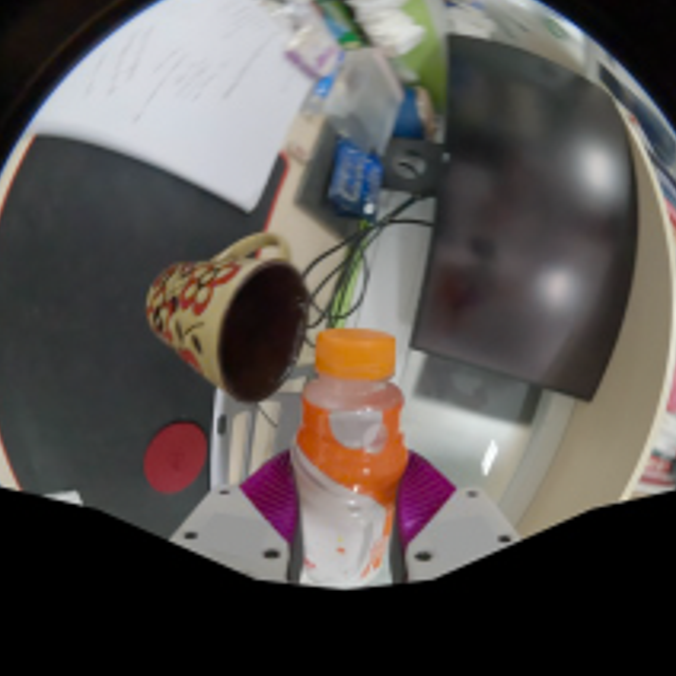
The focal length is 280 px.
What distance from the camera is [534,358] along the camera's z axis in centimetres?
31.1

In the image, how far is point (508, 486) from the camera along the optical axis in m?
0.37

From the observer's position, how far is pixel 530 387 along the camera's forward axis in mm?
374

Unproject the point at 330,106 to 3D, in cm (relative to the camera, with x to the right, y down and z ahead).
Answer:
(-1.2, -27.1, 24.0)

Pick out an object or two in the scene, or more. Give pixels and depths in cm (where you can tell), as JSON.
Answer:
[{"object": "big dark monitor", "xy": [530, 221], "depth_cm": 26.7}, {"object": "clear bottle", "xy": [352, 508]}, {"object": "small blue circuit board", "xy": [377, 173], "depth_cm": 36.6}, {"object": "orange cap", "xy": [358, 358]}, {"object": "patterned paper cup", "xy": [237, 307]}]

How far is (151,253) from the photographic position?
162 millimetres

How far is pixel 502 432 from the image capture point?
0.39 m

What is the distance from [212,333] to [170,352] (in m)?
0.12

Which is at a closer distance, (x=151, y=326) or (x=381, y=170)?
(x=151, y=326)

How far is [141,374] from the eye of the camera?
0.587 ft

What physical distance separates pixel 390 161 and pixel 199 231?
1.120 ft

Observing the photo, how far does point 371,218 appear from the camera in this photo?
0.40 m

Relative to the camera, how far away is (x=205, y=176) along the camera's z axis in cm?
17.1

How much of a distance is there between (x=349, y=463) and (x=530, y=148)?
0.41 m

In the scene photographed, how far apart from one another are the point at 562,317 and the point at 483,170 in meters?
0.22

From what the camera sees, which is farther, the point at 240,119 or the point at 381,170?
the point at 381,170

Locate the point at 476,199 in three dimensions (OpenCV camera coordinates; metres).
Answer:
(0.178, -0.179, 0.294)

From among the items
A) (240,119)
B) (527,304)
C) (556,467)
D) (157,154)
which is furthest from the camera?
(556,467)
